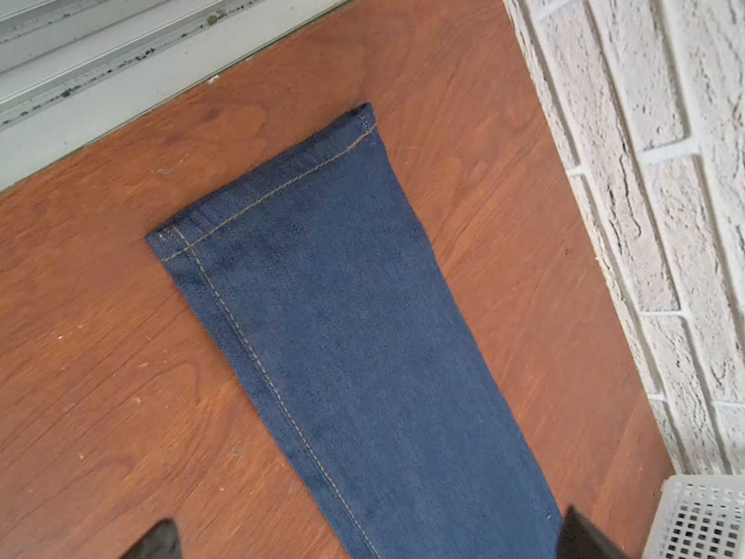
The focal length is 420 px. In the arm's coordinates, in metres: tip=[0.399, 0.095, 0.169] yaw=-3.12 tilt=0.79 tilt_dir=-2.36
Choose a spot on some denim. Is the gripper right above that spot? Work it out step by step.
Denim: at (301, 260)
Spot straight below the gripper: (188, 414)
Error right in the image ≈ 0.061 m
Error up in the image ≈ 0.079 m
Image right, in the arm's axes = (cos(yaw), sin(yaw)) = (cos(-3.12), sin(-3.12)) = (-1.000, -0.022)
Image up, in the arm's axes = (-sin(yaw), cos(yaw)) = (0.022, -1.000)
Move = error right · image right + error up · image up = 0.061 · (-1.000, -0.022) + 0.079 · (0.022, -1.000) = (-0.059, -0.080) m
Target = tip + move = (0.399, 0.095) + (-0.059, -0.080) = (0.340, 0.015) m
Length of the move = √((-0.059)² + (-0.080)²) = 0.099 m
Lined up (within 0.02 m)? 0.099 ≥ 0.02, so no
